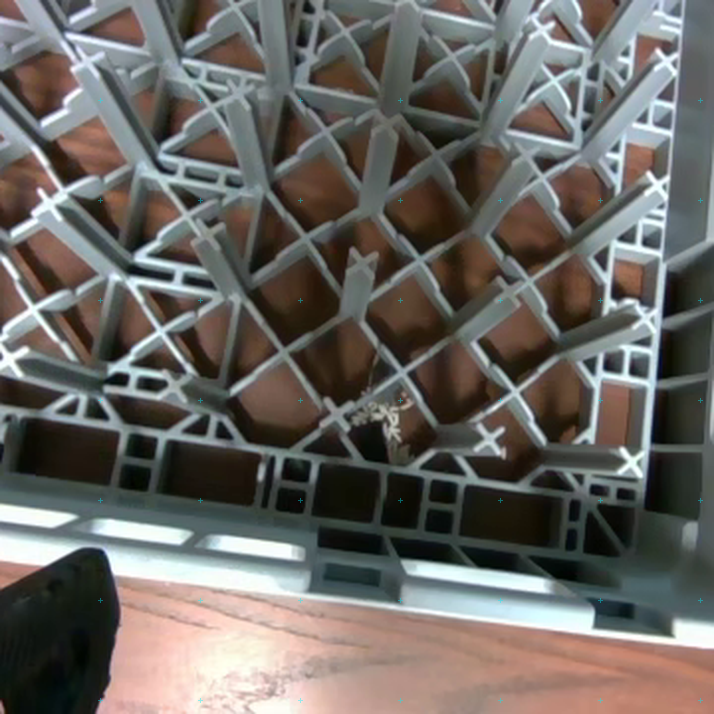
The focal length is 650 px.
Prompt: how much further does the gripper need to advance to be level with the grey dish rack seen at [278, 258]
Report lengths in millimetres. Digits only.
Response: 219

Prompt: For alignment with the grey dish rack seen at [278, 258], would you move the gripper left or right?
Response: left

